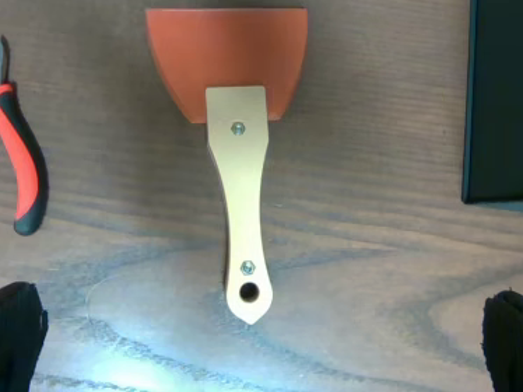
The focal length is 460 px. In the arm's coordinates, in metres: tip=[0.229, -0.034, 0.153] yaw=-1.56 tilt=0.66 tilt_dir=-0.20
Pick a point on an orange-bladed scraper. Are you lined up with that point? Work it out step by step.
Orange-bladed scraper: at (227, 52)
Going straight down, the gripper lands at: (217, 265)
Error right in the picture ≈ 0.002 m
Error up in the picture ≈ 0.122 m
Picture right, in the arm's axes = (cos(yaw), sin(yaw)) = (cos(-1.56), sin(-1.56)) = (0.011, -1.000)
Picture up, in the arm's axes = (-sin(yaw), cos(yaw)) = (1.000, 0.011)
Move = error right * picture right + error up * picture up = 0.002 * (0.011, -1.000) + 0.122 * (1.000, 0.011) = (0.122, -0.001) m
Target = tip + move = (0.229, -0.034) + (0.122, -0.001) = (0.351, -0.035) m
Length of the move = sqrt(0.122^2 + (-0.001)^2) = 0.122 m
Lined up (within 0.02 m)? 0.122 >= 0.02, so no
